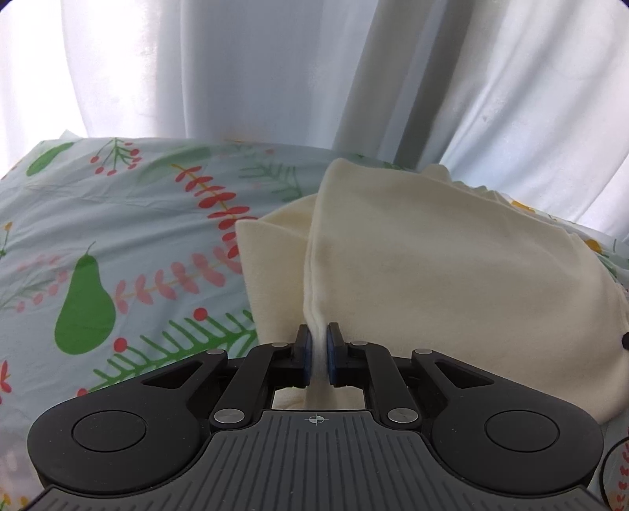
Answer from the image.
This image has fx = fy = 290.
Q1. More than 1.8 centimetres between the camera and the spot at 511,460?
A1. Yep.

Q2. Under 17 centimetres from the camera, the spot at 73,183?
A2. Nope.

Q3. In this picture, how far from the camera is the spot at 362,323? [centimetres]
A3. 16.9 centimetres.

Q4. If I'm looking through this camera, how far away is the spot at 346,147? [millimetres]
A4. 341 millimetres.

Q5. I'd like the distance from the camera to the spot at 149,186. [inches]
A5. 9.8 inches.

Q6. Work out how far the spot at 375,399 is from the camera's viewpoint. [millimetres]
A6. 67 millimetres.

